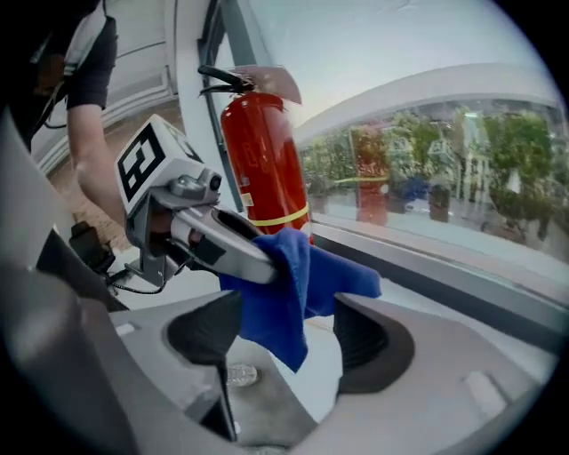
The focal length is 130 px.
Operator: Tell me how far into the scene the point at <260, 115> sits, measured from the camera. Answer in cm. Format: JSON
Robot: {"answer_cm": 17.0}
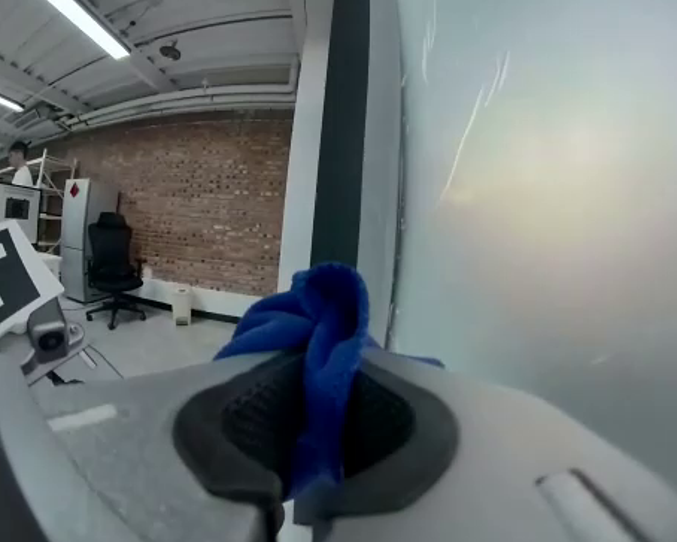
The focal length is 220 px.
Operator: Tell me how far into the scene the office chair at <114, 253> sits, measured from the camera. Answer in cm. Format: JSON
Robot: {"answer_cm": 170.5}
